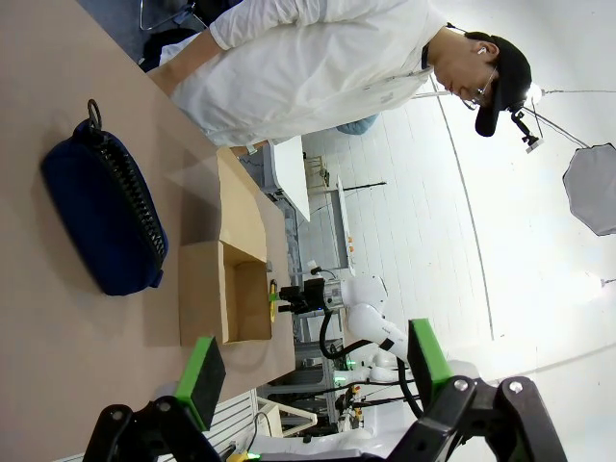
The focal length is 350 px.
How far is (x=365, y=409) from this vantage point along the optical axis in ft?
9.12

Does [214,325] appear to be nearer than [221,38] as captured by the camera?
Yes

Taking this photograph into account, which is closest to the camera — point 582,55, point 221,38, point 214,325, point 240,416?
point 214,325

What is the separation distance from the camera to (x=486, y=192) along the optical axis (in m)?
4.27

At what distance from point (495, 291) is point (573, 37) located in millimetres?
4269

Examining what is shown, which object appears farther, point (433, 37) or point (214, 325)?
point (433, 37)

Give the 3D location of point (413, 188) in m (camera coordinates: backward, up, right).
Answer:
(-4.550, 0.648, 1.404)

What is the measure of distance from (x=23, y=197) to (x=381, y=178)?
4.66 meters

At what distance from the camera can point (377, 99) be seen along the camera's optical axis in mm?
798

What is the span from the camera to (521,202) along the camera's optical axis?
409.8 cm

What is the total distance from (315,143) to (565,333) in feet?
14.59

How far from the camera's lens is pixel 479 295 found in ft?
13.19

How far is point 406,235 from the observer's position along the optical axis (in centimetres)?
443.2

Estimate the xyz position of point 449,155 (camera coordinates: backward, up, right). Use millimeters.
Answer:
(-4521, 1127, 1960)

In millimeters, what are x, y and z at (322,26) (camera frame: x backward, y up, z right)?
(-646, 443, 28)

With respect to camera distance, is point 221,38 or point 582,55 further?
point 582,55

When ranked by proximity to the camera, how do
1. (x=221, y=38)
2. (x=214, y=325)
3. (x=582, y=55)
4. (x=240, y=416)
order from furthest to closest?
1. (x=582, y=55)
2. (x=240, y=416)
3. (x=221, y=38)
4. (x=214, y=325)

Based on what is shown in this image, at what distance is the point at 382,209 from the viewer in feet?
15.06

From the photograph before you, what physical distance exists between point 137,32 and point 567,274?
203.35 inches

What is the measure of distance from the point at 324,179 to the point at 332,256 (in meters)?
0.97

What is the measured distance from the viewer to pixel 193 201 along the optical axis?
68.0 cm

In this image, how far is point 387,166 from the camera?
4710 mm

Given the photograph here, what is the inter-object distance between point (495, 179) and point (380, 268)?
2.02 m
